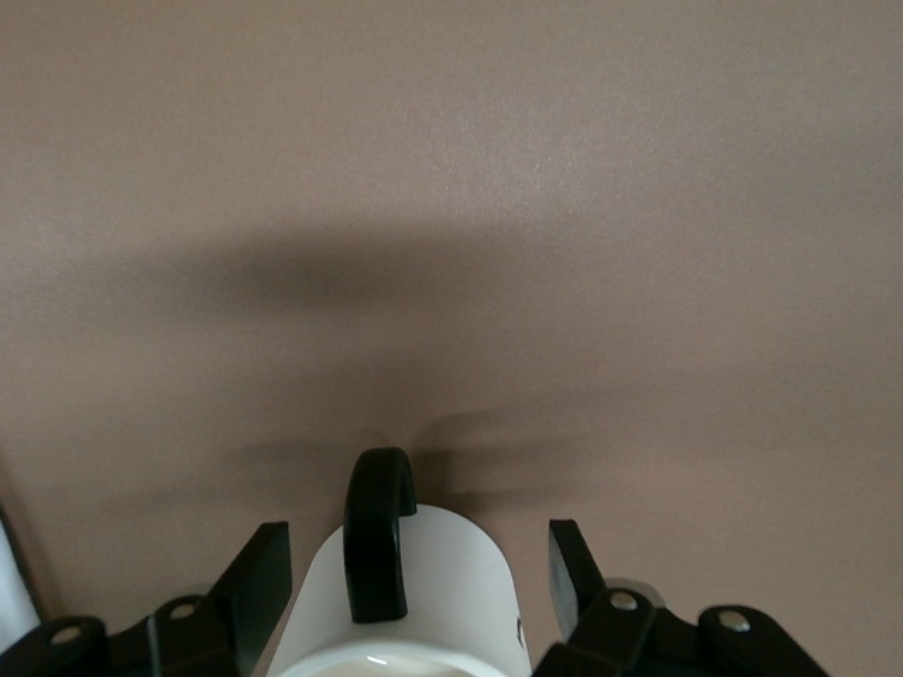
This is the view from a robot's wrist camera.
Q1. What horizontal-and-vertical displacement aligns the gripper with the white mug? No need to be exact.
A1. Left by 0.00 metres, down by 0.02 metres

